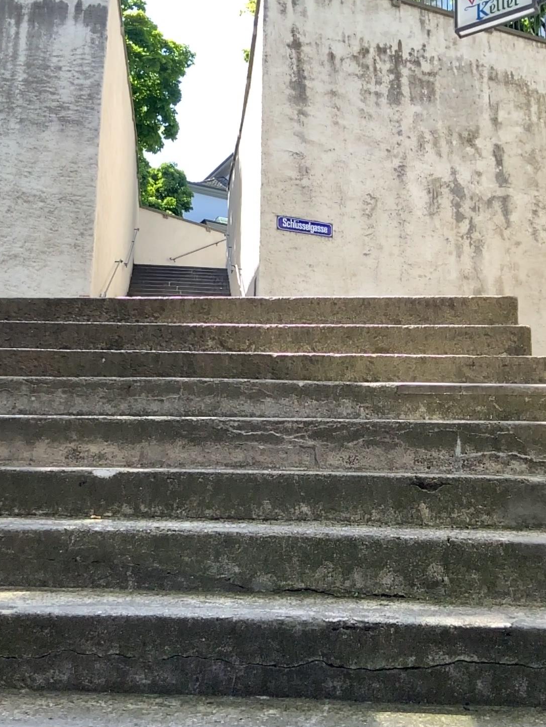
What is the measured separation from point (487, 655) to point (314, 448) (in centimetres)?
105

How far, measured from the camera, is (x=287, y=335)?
3.60 meters

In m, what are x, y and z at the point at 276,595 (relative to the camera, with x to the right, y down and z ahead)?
(0.01, 0.55, 1.89)

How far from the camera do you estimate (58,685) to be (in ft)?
5.57

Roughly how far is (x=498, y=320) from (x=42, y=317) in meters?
2.15

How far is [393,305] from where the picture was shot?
3898 mm

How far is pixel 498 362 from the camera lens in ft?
10.9

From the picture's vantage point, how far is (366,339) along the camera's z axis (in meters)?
3.53

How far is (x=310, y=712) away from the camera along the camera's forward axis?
1.57 m

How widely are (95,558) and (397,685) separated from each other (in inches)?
32.7

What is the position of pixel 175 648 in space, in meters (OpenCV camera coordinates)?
(-0.21, 0.61, 1.71)

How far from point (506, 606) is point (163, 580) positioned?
818mm

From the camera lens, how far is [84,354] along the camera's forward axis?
3.42 m

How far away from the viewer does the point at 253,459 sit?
2551 millimetres

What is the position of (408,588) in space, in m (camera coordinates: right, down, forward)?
(0.33, 0.54, 1.93)

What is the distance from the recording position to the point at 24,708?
156cm
